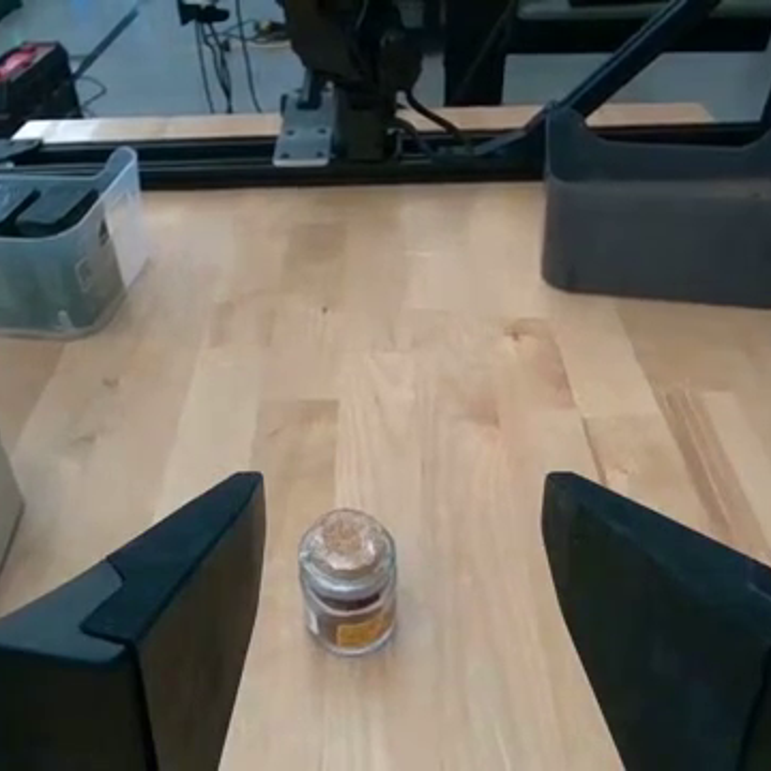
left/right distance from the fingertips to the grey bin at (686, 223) 21.1 centimetres to the right
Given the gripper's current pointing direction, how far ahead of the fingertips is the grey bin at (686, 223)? 35.4 centimetres
